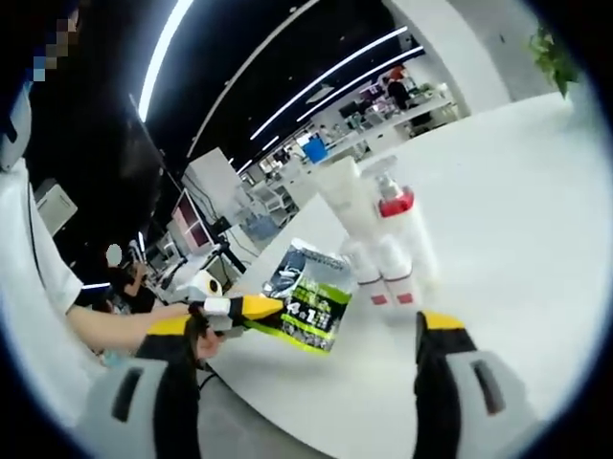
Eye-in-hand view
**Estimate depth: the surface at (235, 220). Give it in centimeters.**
435 centimeters.

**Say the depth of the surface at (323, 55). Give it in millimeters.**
2873 millimeters.

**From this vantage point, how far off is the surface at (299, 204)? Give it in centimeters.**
320 centimeters.

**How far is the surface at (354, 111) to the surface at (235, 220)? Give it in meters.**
3.97 meters.

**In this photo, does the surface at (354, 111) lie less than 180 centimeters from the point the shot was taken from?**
No.

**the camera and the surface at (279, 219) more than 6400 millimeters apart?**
No.

